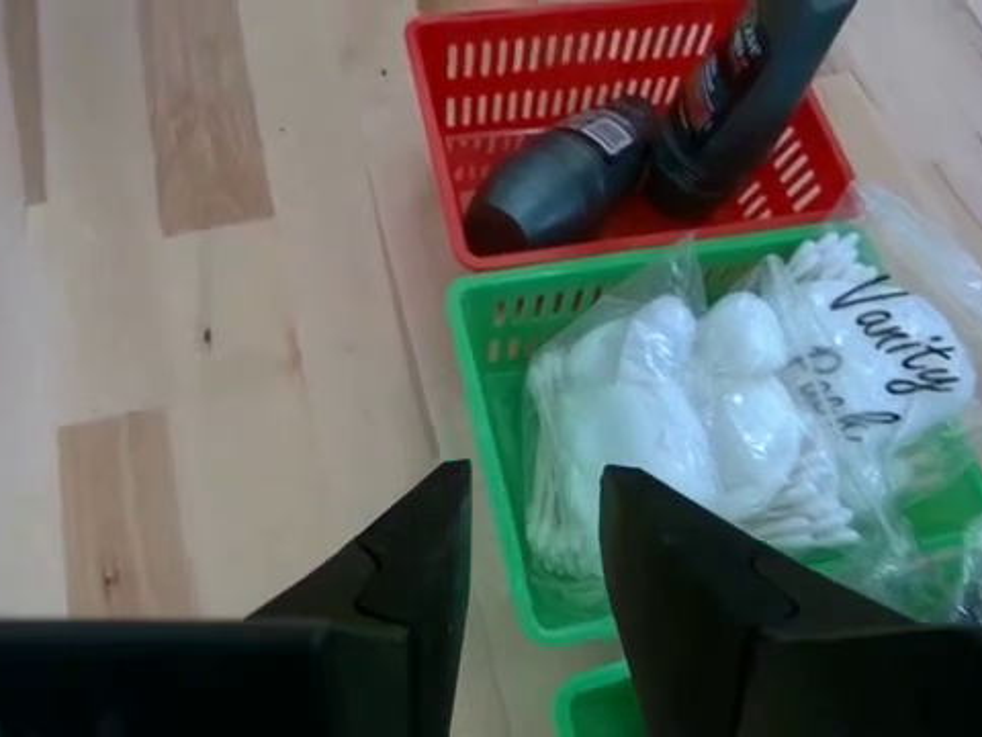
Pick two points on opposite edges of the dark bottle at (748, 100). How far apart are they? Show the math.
True size ≈ 3.8 cm
Opposite edges: (697, 70), (787, 123)
Size in pixels = √((787 − 697)² + (123 − 70)²) = 104 px
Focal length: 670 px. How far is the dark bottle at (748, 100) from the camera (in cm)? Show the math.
Depth = focal length × true size ÷ size in pixels = 670 × 3.8 ÷ 104 = 24.5 cm
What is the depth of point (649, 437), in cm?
17.9
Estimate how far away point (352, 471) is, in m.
0.245
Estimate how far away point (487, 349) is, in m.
0.242
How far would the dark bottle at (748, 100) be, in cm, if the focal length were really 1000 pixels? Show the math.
Depth = focal length × true size ÷ size in pixels = 1000 × 3.8 ÷ 104 = 36.5 cm
